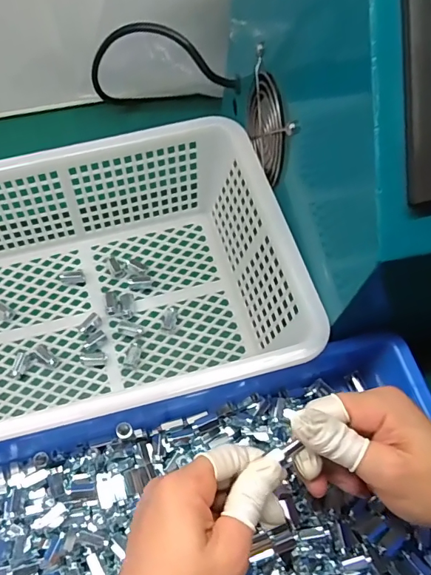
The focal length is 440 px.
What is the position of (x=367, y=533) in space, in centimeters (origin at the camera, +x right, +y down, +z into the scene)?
(11.3, 18.4, 31.6)

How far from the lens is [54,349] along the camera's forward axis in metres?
0.381

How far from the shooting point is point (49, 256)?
1.404ft

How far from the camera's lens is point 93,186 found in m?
0.411

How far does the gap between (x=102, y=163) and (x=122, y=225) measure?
0.065 m

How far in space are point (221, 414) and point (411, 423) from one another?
0.142m

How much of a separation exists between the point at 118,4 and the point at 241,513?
1.457 ft

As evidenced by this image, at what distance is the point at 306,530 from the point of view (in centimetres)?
29.9

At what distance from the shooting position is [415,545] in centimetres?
31.6

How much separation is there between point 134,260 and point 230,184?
0.364 feet

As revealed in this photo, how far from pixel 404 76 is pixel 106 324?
27.5 cm

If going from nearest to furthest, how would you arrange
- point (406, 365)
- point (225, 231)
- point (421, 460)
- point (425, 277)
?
1. point (421, 460)
2. point (406, 365)
3. point (225, 231)
4. point (425, 277)

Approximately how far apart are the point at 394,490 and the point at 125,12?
1.485 feet

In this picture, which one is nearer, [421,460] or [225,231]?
[421,460]

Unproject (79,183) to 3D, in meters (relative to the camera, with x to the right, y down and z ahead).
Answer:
(-0.123, -0.090, 0.405)

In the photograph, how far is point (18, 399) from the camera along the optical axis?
35.3 cm

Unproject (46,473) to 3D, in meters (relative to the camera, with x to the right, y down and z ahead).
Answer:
(-0.126, 0.138, 0.300)

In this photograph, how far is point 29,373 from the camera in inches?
14.45

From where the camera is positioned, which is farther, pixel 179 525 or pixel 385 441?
pixel 385 441

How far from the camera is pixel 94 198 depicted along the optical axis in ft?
1.367

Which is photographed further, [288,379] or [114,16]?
[114,16]

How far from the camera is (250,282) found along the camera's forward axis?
39.8cm

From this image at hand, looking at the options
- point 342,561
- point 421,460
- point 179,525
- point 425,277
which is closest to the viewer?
point 179,525
